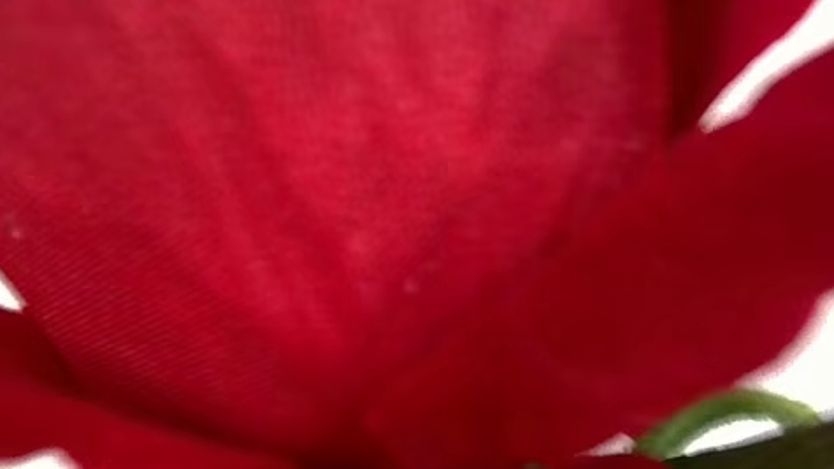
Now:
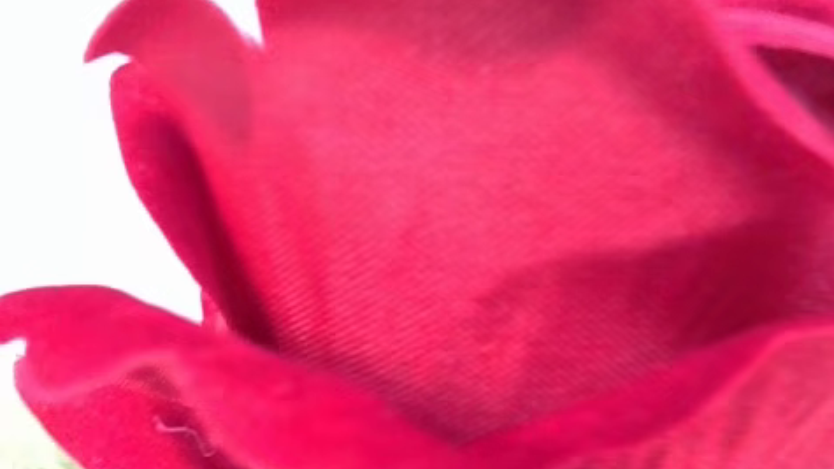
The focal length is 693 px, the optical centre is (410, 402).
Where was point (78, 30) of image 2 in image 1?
out of view
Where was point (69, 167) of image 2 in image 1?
out of view
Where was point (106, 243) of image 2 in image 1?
out of view
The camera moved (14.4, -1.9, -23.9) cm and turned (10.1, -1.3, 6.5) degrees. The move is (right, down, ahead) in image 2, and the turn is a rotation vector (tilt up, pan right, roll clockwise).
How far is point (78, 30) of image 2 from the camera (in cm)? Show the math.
Match in image 1: out of view, so can't triangulate
Estimated depth ≈ 33.0 cm
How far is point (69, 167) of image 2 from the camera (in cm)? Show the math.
Match in image 1: out of view, so can't triangulate
Estimated depth ≈ 33.1 cm
